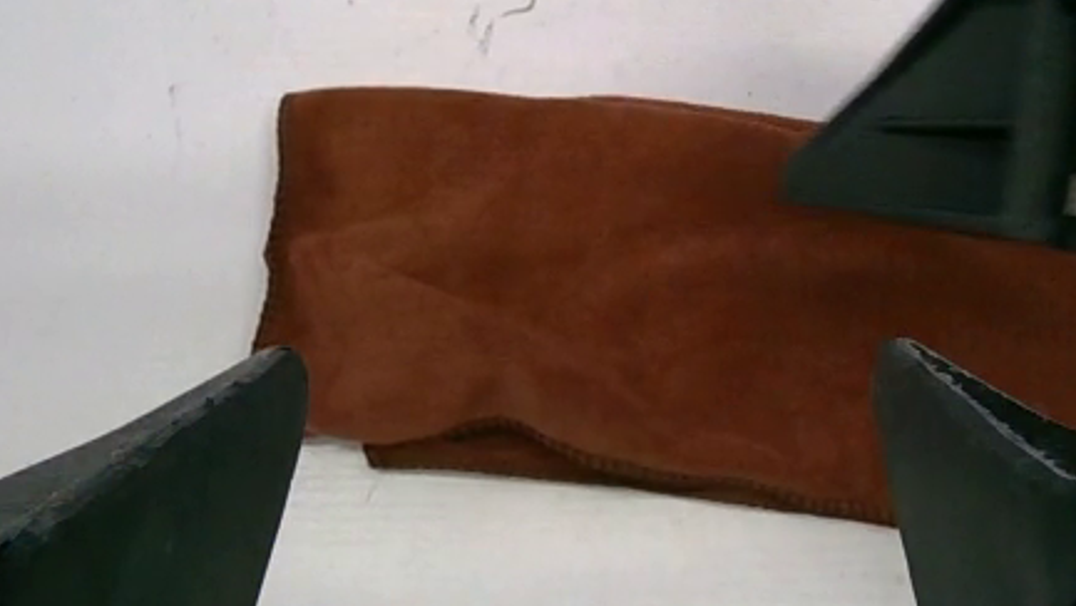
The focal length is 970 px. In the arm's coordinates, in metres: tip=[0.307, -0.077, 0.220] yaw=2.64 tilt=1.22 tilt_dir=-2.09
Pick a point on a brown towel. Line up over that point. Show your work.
Brown towel: pixel (525, 289)
Spot straight below the gripper: (578, 485)
Offset right in the picture ≈ -0.021 m
Offset up in the picture ≈ 0.068 m
Picture right, in the arm's axes = (cos(yaw), sin(yaw)) = (cos(2.64), sin(2.64)) = (-0.877, 0.481)
Picture up, in the arm's axes = (-sin(yaw), cos(yaw)) = (-0.481, -0.877)
Move = offset right · picture right + offset up · picture up = -0.021 · (-0.877, 0.481) + 0.068 · (-0.481, -0.877) = (-0.014, -0.070) m
Target = tip + move = (0.307, -0.077) + (-0.014, -0.070) = (0.293, -0.147) m
Distance to move = √((-0.014)² + (-0.070)²) = 0.071 m
Lined up before moving (within 0.02 m)? 0.071 ≥ 0.02, so no
